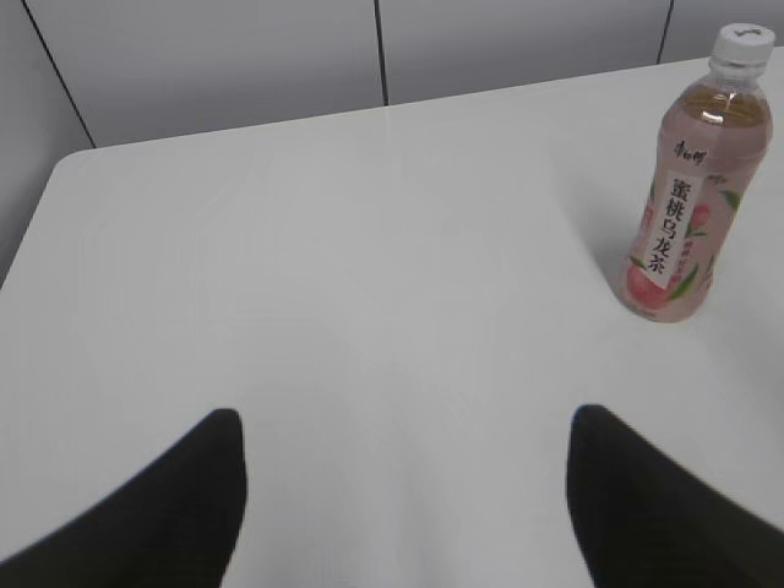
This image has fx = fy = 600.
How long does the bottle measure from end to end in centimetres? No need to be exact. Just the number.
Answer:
21
